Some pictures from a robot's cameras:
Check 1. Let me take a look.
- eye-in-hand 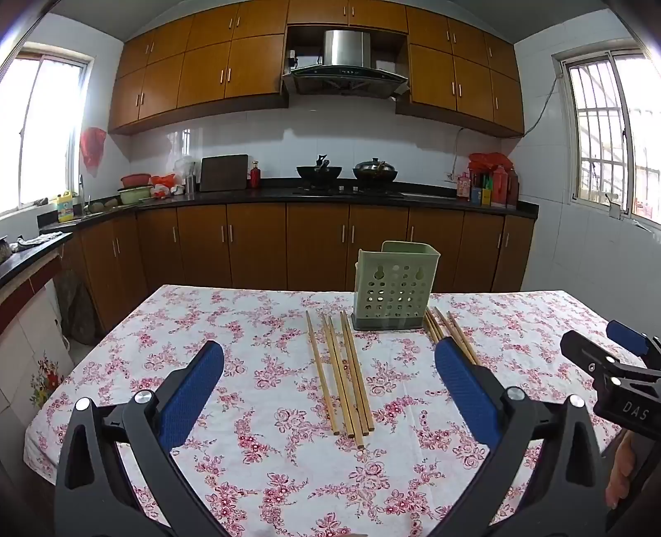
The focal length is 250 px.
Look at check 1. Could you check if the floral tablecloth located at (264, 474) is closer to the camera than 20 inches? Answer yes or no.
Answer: Yes
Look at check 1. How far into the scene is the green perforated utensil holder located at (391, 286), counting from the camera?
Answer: 15.8 inches
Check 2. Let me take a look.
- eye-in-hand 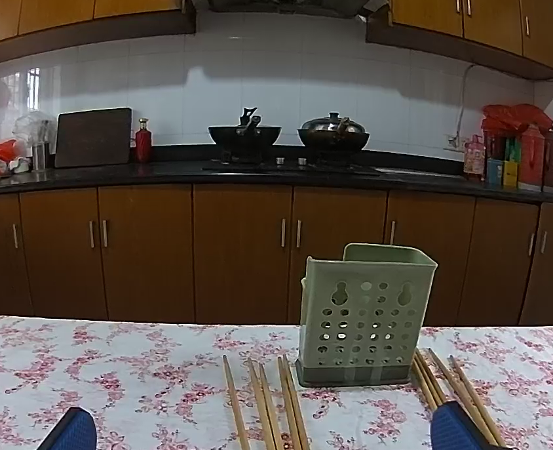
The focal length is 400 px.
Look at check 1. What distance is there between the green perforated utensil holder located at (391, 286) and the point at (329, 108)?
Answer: 74.8 inches
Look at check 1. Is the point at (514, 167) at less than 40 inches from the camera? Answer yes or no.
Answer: No
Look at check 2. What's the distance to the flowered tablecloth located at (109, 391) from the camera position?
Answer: 14.5 inches
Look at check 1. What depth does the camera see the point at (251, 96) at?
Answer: 55.2 inches
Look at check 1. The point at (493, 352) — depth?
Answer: 13.8 inches
